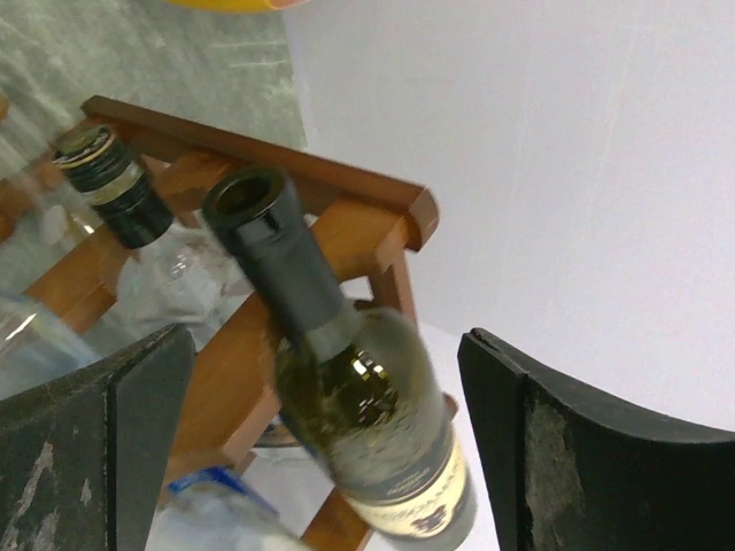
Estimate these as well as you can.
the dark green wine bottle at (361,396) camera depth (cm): 20.1
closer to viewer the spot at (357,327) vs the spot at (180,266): spot at (357,327)
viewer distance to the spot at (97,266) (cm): 23.4
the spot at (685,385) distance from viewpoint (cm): 47.4
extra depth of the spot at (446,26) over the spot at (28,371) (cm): 22.4
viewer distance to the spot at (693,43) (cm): 31.2
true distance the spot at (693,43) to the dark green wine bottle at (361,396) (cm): 30.0
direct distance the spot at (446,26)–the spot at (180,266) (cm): 28.5
